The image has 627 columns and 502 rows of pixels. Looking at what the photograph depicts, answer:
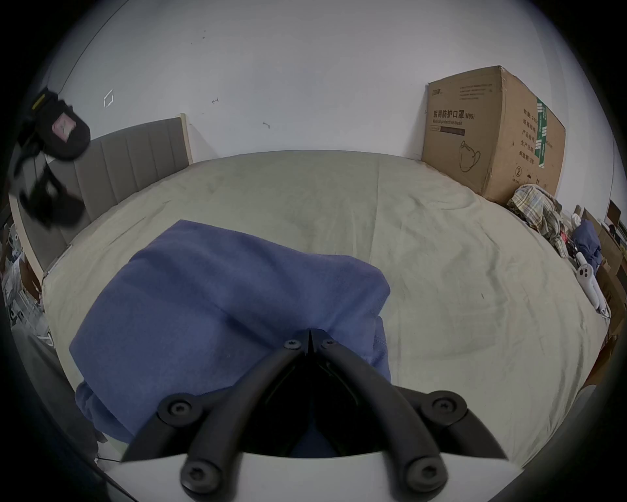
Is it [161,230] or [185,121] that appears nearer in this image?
[161,230]

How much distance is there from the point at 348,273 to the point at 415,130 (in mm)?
1141

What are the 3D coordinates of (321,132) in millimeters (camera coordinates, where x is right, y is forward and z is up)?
(44, 912, 675)

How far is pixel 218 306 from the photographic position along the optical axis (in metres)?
0.13

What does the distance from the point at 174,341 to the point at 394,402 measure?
0.14 metres

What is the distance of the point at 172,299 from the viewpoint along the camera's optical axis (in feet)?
0.40

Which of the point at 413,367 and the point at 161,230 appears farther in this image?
the point at 161,230

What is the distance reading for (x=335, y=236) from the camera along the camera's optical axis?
8.90 inches

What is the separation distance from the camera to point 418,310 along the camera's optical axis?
139 mm

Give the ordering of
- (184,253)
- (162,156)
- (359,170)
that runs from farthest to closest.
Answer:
(162,156), (359,170), (184,253)

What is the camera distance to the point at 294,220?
0.853 ft

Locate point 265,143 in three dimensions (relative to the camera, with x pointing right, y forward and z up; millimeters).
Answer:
(-291, 973, 651)

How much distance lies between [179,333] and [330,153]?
2.899 ft

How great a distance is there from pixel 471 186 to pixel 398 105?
63.6 cm

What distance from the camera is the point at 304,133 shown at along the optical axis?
92.3 cm

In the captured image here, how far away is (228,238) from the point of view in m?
0.16

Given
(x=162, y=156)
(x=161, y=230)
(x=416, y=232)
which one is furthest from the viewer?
(x=162, y=156)

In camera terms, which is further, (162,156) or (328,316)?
(162,156)

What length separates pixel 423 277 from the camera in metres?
0.17

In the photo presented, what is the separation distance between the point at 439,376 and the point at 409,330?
45 mm

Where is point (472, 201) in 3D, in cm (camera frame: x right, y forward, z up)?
(43.2, 37.2, 13.7)

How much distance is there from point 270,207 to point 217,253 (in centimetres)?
17.1

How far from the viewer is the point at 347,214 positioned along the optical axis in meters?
0.27
